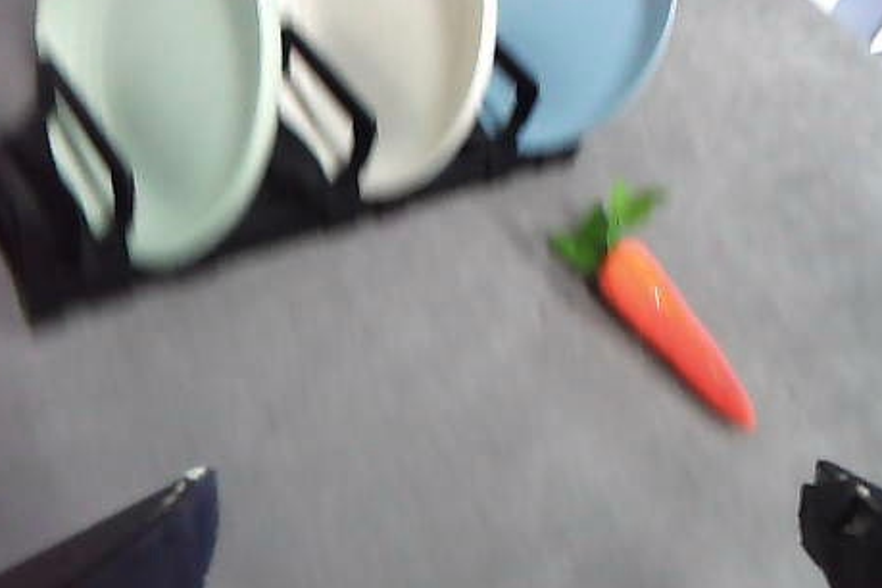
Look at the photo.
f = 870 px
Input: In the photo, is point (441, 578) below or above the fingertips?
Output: below
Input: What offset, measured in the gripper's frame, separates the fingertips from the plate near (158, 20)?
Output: left: 0.195 meters; up: 0.057 meters; forward: 0.390 meters
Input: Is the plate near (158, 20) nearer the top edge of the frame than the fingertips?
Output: yes
